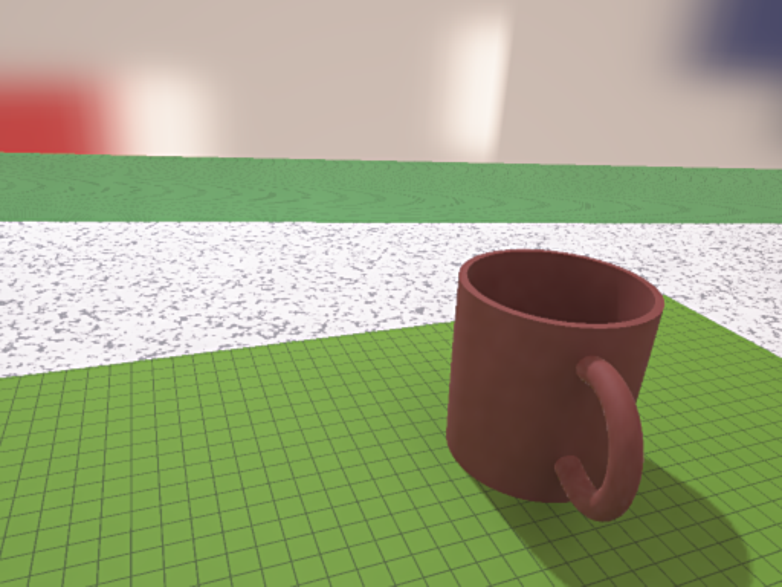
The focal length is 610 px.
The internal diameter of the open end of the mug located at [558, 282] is 7 centimetres.
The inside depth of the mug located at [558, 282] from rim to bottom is 7 centimetres.
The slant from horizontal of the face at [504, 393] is 88°.
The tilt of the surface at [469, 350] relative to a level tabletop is 89°.
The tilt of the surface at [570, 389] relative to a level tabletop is 88°.
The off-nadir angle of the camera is 66°.
